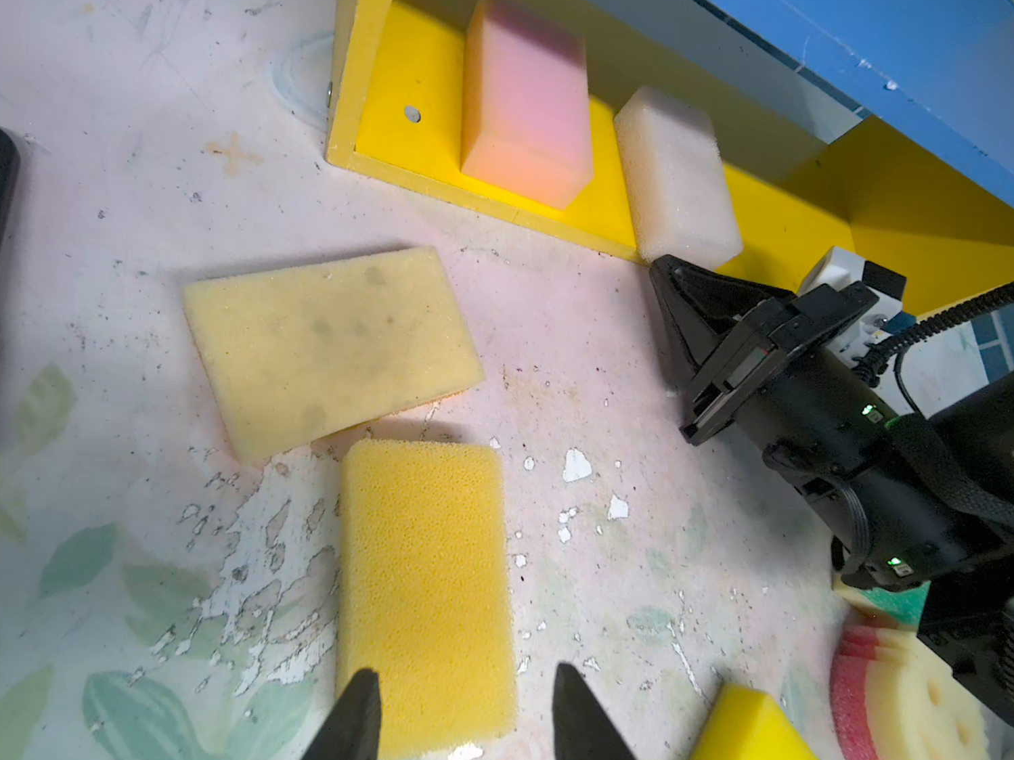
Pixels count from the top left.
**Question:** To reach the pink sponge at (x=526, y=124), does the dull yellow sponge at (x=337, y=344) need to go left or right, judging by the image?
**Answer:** right

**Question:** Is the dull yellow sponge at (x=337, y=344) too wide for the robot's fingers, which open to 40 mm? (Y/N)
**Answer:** Y

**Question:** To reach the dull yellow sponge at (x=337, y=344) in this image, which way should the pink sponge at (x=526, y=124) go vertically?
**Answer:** down

